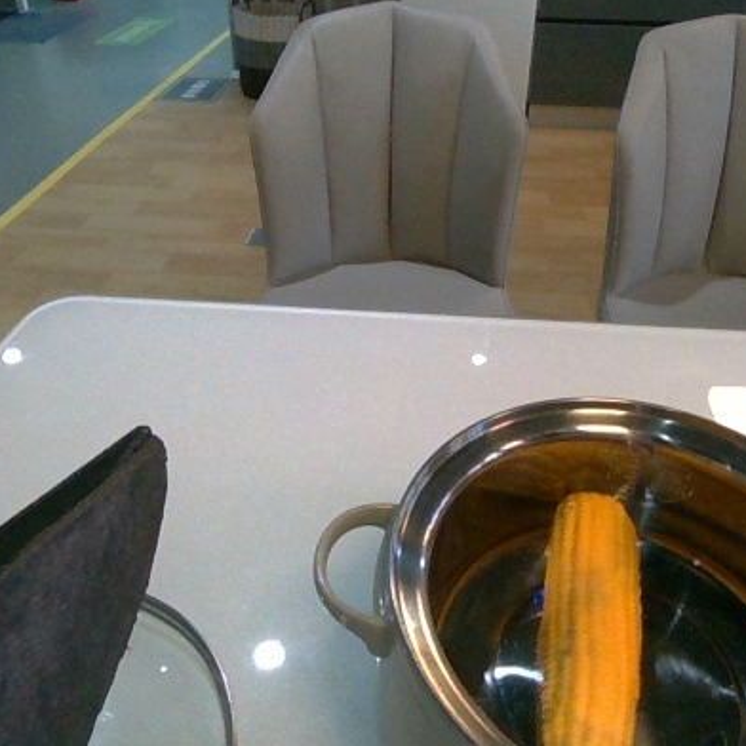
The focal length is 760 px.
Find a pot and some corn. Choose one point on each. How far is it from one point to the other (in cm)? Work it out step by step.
Pot: at (417, 596), depth ≈ 34.4 cm
Corn: at (588, 604), depth ≈ 34.0 cm
Offset in the image plane ≈ 7.7 cm
Depth offset = 34.4 − 34.0 = 0.4 cm
Distance = √(offset in the image plane² + depth offset²) = √(7.7² + 0.4²) = 7.7 cm
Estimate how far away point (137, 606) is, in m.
0.093
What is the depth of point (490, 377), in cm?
70.8
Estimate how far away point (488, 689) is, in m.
0.400
